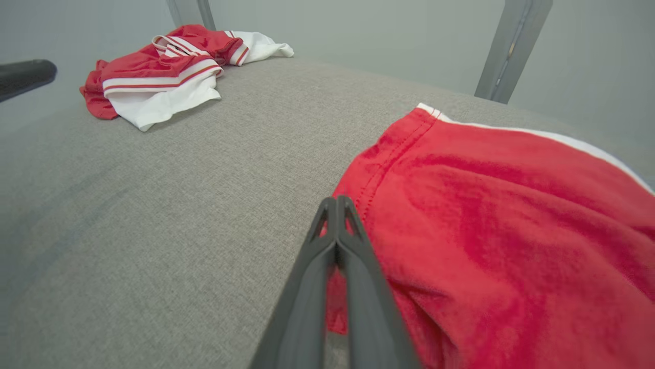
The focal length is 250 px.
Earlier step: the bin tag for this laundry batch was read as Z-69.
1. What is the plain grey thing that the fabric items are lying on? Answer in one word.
Surface
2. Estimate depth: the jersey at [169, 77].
I'd estimate 304 millimetres.
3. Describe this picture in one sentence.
A dark gripper points over a grey surface with a red cloth with white trim close by and a crumpled red and white striped one farther back on the left.
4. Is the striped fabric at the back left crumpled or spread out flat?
Crumpled up
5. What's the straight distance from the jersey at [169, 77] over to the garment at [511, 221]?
Around 367 millimetres.
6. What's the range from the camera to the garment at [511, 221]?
About 102 millimetres from the camera.
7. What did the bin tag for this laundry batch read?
The bin tag read Z-69.
